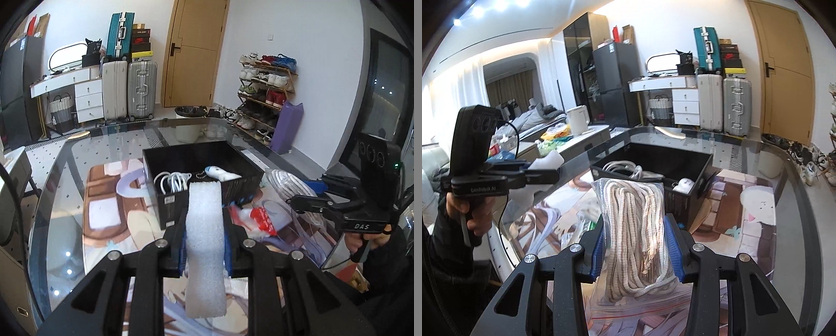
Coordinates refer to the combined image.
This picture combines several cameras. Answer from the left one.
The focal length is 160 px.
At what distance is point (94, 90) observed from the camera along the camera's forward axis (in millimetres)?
1273

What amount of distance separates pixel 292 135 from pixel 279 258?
1.699m

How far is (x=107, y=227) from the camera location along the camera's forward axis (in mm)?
198

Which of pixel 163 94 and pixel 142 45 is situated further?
pixel 163 94

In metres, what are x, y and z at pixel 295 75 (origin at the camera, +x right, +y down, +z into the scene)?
(0.956, -1.035, 1.284)

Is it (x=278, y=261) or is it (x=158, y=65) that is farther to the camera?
(x=158, y=65)

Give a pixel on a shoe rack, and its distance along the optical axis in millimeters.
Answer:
[267, 96], 1482 millimeters

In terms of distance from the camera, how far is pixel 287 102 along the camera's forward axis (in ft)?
4.160

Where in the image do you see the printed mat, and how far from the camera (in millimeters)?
(109, 207), 230 millimeters

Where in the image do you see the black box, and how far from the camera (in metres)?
(165, 207), 0.191 metres

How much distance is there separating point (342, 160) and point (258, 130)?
3.870ft

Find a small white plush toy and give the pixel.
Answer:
(223,175)

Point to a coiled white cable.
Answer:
[173,182]

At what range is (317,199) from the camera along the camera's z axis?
0.148 m

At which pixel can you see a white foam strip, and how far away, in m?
(206, 248), 0.090 m

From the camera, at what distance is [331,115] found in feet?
3.583

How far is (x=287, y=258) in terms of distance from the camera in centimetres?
6.7

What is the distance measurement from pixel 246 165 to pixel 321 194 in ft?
0.474

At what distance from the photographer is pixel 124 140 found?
451 mm

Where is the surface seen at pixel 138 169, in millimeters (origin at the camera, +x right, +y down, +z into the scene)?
(-147, -5, 326)

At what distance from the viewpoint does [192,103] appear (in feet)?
8.311

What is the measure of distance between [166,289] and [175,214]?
4.00 inches

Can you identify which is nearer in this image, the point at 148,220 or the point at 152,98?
the point at 148,220
